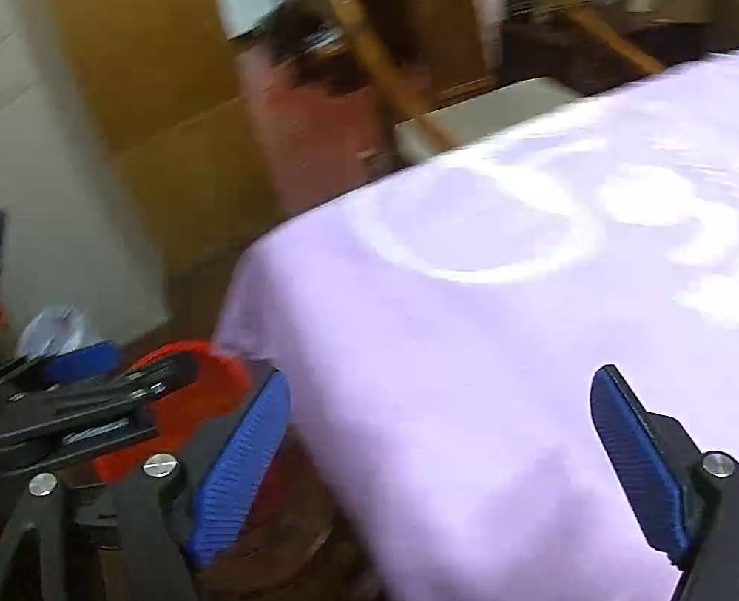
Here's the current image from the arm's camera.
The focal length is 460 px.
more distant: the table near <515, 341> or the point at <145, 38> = the point at <145, 38>
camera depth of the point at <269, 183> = 66.3 inches
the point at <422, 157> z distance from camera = 32.4 inches
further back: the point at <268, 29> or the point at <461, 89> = the point at <268, 29>
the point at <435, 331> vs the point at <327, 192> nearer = the point at <435, 331>
